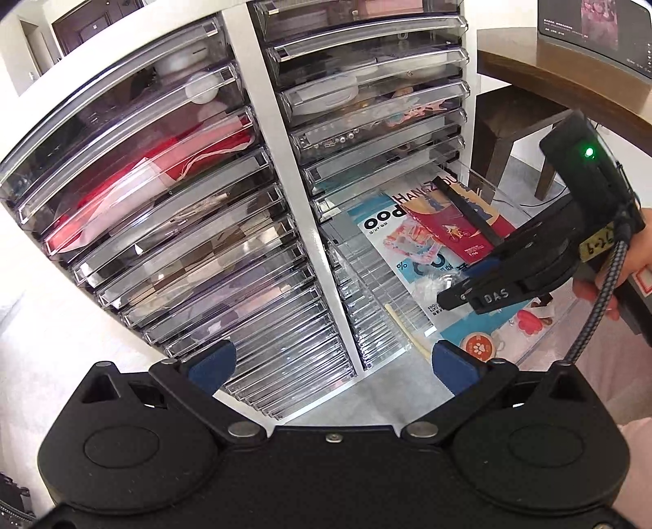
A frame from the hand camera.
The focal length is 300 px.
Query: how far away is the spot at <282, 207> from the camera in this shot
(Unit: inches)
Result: 12.4
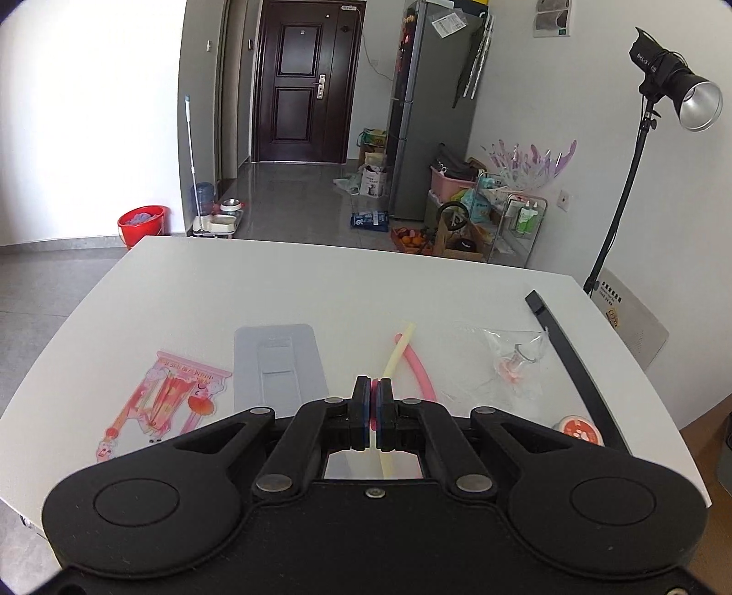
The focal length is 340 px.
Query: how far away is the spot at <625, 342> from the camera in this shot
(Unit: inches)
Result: 40.4
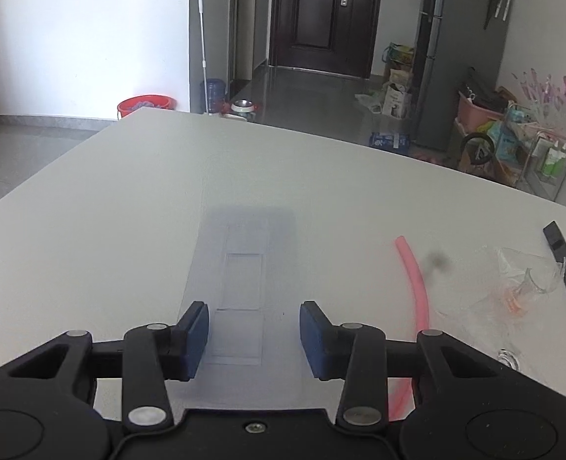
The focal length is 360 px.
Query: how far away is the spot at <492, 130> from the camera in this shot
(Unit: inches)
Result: 67.1
